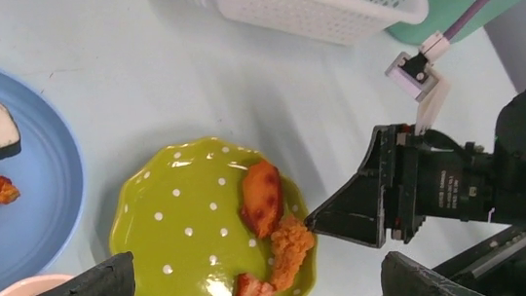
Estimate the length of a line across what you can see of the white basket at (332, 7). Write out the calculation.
Real span ≈ 24.3 cm
Edge pixels: (219, 8), (428, 8)
Apparent span = 428 - 219 = 209 px
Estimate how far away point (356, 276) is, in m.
0.459
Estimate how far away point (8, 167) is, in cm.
33.1
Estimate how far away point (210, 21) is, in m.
0.476
